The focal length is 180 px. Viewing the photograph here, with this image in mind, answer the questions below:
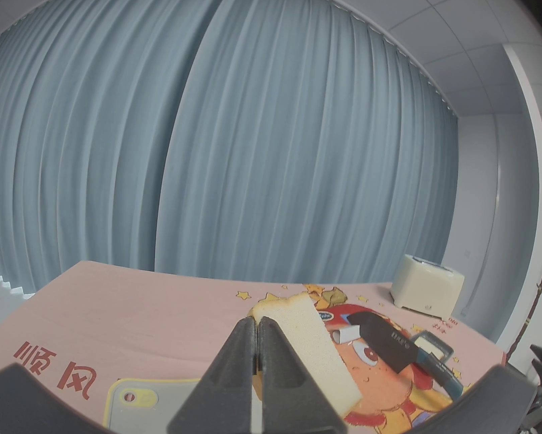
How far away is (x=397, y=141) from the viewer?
1.237 metres

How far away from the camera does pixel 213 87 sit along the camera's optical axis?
2.596 feet

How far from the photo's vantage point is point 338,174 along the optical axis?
107.9 centimetres

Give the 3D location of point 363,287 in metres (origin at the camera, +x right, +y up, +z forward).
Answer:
(0.352, -0.257, 0.588)

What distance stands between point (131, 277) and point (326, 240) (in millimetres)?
1053

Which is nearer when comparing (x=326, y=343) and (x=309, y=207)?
(x=326, y=343)

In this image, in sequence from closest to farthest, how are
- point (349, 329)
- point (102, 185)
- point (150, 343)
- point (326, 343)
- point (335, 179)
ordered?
point (326, 343) → point (150, 343) → point (349, 329) → point (102, 185) → point (335, 179)

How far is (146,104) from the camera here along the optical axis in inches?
26.49

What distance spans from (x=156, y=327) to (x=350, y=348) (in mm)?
359

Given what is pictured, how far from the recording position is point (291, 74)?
0.899 m

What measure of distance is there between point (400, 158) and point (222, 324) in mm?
1674

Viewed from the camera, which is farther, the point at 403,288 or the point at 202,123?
the point at 202,123

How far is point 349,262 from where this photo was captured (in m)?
1.258

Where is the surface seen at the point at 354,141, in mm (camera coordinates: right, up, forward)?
(571, 515, 1101)

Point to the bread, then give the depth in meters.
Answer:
[306, 351], 0.078 meters

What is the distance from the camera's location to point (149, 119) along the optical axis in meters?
0.688

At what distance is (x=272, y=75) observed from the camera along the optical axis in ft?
2.830

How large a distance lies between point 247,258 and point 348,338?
763 mm
